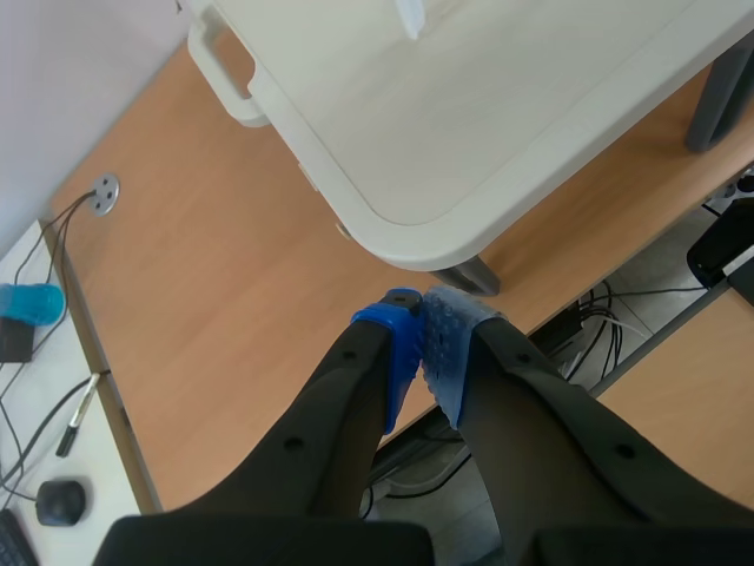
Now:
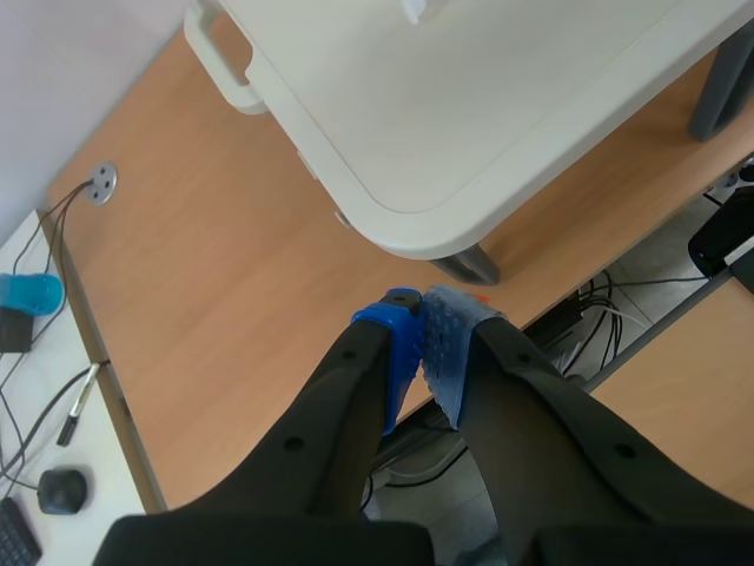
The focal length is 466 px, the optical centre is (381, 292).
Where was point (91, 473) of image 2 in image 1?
[90, 484]
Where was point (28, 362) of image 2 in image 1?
[29, 372]
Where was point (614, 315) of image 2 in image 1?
[614, 325]
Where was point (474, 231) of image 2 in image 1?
[474, 243]
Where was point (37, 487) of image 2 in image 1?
[35, 498]
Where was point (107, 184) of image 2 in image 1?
[110, 195]
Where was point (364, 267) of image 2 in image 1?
[365, 277]
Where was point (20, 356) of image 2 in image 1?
[20, 366]
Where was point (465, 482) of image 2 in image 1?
[466, 494]
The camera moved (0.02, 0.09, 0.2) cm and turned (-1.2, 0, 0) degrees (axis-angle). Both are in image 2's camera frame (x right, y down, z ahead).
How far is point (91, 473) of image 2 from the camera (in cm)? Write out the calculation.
In image 1: (90, 484)
Lens distortion: small
Without the rotation = (90, 484) rotated by (1.2, 0, 0) degrees = (92, 473)
Shift in x = 92 - 91 = 1 px, too small to triangulate
Depth: about 65.8 cm
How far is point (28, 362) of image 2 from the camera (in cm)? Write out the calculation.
In image 1: (29, 372)
Lens distortion: small
Without the rotation = (29, 372) rotated by (1.2, 0, 0) degrees = (30, 362)
Shift in x = 30 - 28 = 2 px, too small to triangulate
Depth: about 75.4 cm
